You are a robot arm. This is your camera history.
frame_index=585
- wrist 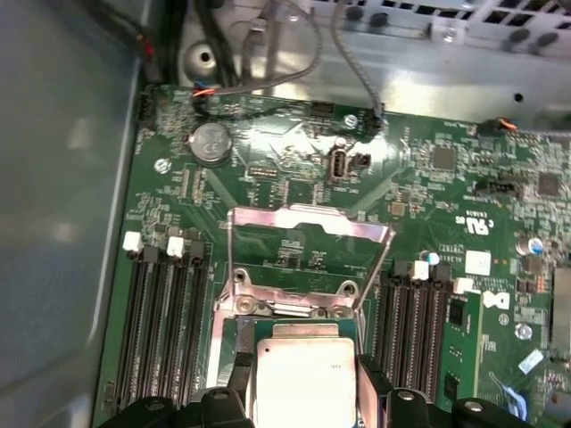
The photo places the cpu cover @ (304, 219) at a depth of 182 mm.
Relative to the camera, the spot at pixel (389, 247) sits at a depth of 183 mm.
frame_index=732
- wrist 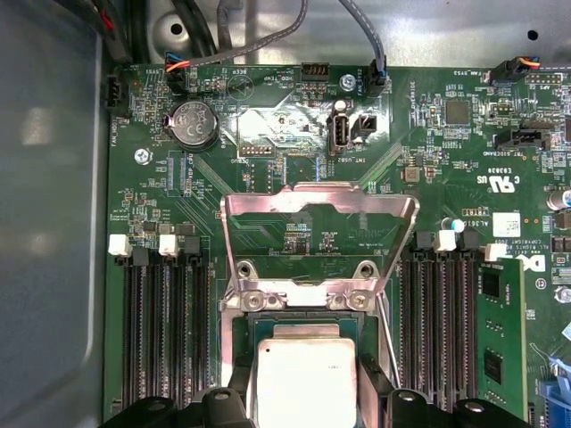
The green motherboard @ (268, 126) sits 164 mm from the camera.
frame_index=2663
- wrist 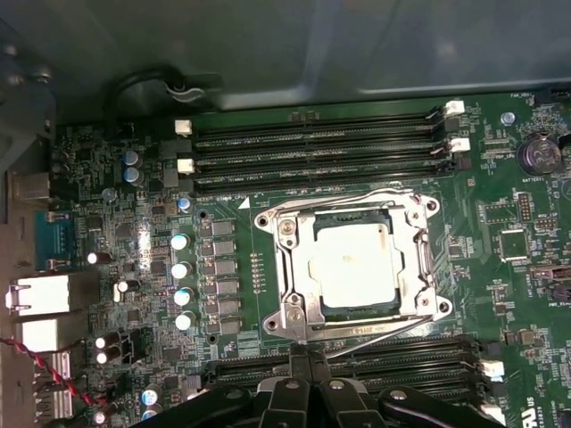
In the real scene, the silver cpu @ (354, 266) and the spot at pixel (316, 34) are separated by 111 mm, point to point.
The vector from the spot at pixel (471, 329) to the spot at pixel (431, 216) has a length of 66 mm.
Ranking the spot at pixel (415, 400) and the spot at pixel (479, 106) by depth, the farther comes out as the spot at pixel (479, 106).
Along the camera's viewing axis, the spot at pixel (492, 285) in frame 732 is 146 mm out.
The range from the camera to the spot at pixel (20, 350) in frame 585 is 120 mm.
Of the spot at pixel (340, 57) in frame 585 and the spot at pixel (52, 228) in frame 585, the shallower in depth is the spot at pixel (52, 228) in frame 585.
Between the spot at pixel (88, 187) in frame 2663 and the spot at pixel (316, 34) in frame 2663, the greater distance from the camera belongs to the spot at pixel (88, 187) in frame 2663.
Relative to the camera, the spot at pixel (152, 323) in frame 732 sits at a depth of 156 mm.
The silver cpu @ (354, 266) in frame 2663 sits 186 mm from the camera.
